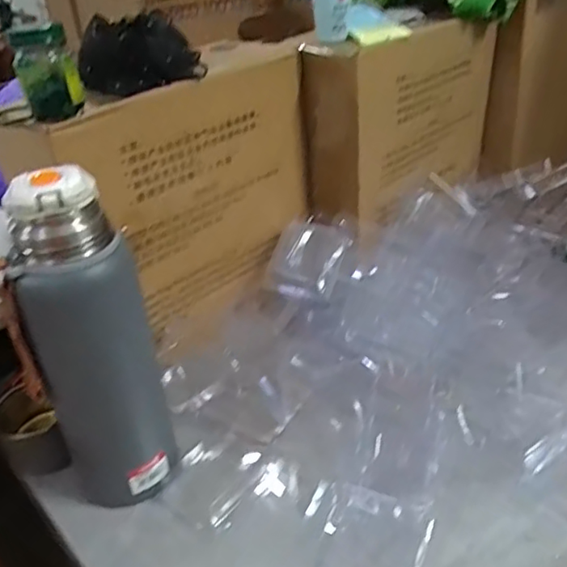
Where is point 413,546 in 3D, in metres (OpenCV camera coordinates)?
(0.092, 0.186, 0.425)

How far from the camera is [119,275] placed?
1.293 feet

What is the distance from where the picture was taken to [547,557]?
0.415m

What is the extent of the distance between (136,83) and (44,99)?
0.272 ft

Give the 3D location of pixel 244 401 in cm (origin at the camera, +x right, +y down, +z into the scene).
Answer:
(-3.8, 11.4, 57.3)

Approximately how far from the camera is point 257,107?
58.7 centimetres

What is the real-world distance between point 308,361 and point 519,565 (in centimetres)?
22.8

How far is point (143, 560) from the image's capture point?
43.4 cm

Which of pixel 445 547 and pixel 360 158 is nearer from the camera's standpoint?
pixel 445 547

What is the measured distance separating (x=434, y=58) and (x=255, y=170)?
240mm

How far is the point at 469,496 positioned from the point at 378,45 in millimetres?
421

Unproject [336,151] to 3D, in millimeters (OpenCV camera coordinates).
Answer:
(58, -145, 649)

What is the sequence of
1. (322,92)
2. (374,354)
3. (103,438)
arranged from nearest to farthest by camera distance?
(103,438) → (374,354) → (322,92)

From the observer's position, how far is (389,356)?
0.542 metres

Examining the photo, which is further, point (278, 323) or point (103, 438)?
point (278, 323)

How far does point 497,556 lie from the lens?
16.43 inches

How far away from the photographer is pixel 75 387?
1.446 ft

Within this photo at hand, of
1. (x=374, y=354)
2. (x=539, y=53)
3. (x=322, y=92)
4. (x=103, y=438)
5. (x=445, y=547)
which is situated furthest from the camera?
(x=539, y=53)

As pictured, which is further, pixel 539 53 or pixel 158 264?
pixel 539 53

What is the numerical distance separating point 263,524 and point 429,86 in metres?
0.494

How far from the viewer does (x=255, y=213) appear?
0.635 meters

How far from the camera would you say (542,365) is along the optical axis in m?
0.545

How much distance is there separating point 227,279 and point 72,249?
0.277 m
